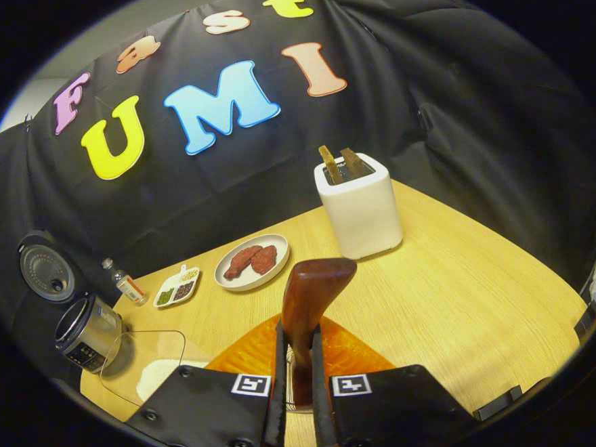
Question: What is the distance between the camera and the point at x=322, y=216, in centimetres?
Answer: It's 62.7 cm away.

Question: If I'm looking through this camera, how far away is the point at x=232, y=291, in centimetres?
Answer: 45.1 cm from the camera.

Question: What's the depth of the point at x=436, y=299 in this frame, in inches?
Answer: Close to 9.5 in.

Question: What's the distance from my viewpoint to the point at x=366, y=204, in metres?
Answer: 0.330 m or so.

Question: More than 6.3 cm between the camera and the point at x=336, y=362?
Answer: yes

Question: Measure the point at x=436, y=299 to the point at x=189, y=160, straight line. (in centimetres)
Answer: 82.4 cm or so.

